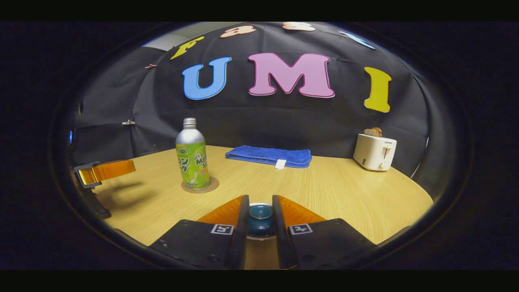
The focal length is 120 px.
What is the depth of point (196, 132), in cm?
21.5
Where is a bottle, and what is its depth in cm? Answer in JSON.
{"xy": [189, 142], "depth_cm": 20.4}
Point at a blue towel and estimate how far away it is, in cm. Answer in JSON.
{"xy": [264, 155], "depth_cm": 49.6}
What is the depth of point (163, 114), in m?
0.602
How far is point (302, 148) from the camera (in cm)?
55.6
